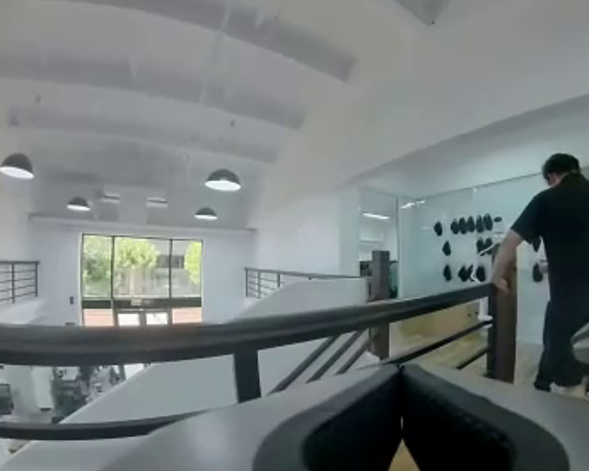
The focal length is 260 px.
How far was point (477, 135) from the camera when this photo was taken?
1.657m

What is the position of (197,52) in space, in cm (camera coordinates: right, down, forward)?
(-145.9, -237.9, 320.9)

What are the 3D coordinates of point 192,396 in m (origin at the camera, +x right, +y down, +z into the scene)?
(-0.853, 1.187, 1.868)

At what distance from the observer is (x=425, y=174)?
13.021 ft

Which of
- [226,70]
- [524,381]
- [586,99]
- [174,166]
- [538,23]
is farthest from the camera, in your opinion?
[174,166]

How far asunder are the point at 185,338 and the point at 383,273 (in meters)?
2.295

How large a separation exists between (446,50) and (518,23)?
726 mm

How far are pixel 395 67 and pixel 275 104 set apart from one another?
2459 millimetres

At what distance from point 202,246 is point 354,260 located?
14.806 feet

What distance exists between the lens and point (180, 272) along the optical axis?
690.7 cm

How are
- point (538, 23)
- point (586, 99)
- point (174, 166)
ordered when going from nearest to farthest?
point (586, 99), point (538, 23), point (174, 166)

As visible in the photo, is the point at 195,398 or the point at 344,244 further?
the point at 344,244

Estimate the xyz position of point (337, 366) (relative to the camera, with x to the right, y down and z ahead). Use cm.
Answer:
(34.5, 126.0, 232.9)

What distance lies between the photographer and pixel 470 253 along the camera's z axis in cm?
334.4

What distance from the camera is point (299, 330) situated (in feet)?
2.300

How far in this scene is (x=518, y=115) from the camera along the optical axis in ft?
4.008

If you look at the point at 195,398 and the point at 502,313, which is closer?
the point at 502,313

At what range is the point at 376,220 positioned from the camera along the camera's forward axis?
172.35 inches

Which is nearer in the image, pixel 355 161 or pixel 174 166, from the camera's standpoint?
pixel 355 161

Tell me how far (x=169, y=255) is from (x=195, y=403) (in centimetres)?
550.4

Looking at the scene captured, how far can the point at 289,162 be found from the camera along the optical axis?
201.85 inches

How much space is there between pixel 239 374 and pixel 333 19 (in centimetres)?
334.8

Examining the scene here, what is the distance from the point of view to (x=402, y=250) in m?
4.262
